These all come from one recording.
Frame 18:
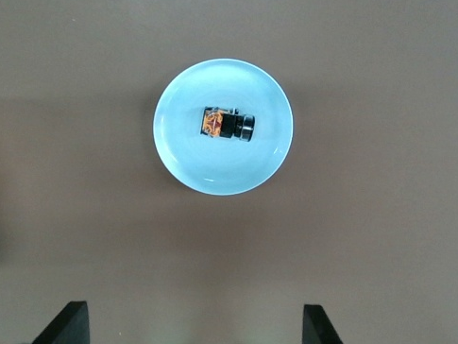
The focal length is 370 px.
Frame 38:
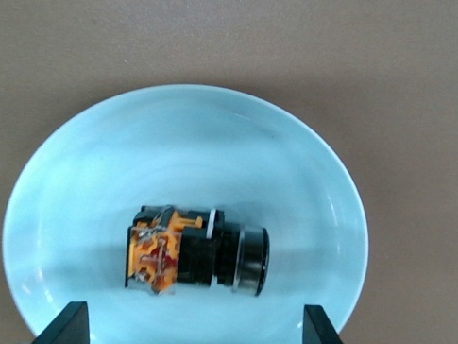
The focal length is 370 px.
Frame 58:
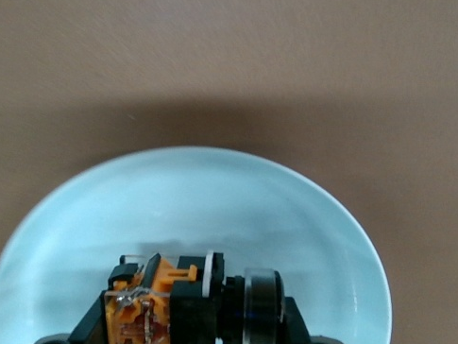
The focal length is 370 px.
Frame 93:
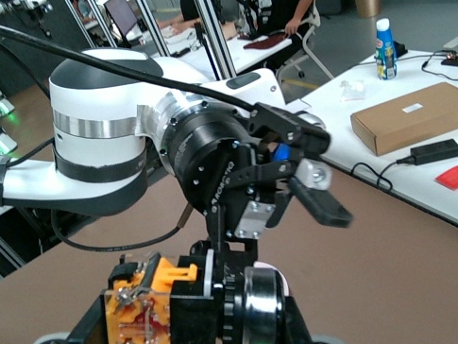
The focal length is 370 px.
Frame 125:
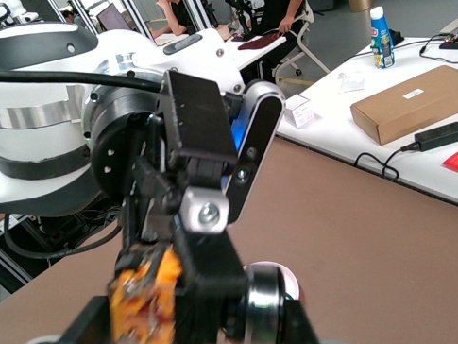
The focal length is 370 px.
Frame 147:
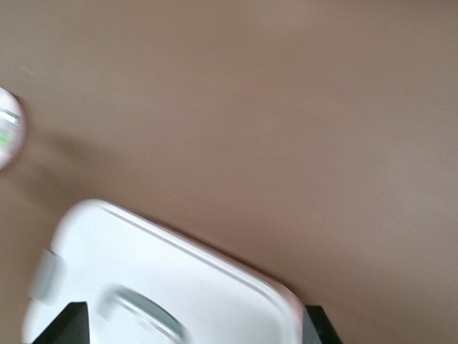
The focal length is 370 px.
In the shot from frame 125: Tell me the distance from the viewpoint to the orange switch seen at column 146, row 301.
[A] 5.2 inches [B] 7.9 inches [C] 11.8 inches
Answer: A
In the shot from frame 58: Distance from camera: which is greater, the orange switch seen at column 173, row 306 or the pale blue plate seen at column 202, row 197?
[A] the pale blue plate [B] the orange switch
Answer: A
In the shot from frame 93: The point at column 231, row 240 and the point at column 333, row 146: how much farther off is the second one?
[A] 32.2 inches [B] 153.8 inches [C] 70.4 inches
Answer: A
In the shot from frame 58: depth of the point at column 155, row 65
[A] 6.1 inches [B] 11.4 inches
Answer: A
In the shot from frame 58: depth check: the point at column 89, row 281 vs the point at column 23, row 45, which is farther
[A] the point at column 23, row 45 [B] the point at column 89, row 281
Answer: B
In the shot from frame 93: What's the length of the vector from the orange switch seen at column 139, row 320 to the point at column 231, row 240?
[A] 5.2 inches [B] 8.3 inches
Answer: B
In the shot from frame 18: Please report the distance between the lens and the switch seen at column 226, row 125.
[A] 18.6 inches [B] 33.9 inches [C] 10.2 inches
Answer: A
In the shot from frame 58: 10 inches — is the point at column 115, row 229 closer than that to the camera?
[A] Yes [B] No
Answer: A
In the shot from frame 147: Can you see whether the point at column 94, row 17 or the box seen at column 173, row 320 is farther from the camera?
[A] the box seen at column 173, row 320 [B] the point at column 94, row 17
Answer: B
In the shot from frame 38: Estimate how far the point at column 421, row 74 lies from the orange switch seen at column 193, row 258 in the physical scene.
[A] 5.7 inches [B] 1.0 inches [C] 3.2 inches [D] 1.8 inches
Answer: A
